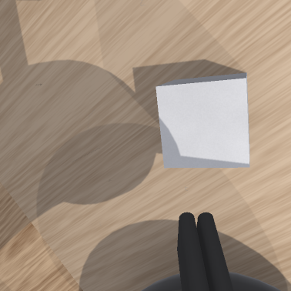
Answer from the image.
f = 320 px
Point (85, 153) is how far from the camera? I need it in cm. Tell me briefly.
Along the camera's viewing axis, point (85, 153) is 24.8 cm out.
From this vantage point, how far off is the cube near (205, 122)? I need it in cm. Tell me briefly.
The z-distance from the camera to the cube near (205, 122) is 16.8 cm.
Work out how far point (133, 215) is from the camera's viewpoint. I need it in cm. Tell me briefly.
Point (133, 215) sits 25.0 cm from the camera.
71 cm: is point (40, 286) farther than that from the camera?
no
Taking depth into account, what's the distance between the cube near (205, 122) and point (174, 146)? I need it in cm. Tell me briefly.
Going straight from the cube near (205, 122) to point (174, 146) covers 2.2 cm.
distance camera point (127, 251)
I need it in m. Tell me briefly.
The z-distance from the camera to point (127, 251) is 0.261 m.
